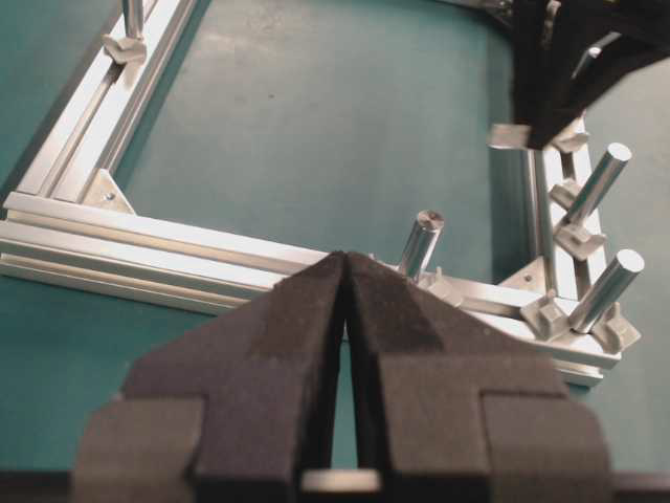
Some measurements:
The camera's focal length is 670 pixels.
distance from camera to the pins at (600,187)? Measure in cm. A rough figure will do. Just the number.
34

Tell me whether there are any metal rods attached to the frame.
Yes, several shiny metal rods stand on the frame.

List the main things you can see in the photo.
An aluminum profile frame, upright metal rods, small metal brackets, a teal surface and dark gripper fingers are in view.

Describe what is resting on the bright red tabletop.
The surface is teal, not red; a metal frame rests on it.

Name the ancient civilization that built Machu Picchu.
Machu Picchu was built by the Inca.

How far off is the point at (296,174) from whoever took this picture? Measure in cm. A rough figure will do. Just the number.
39

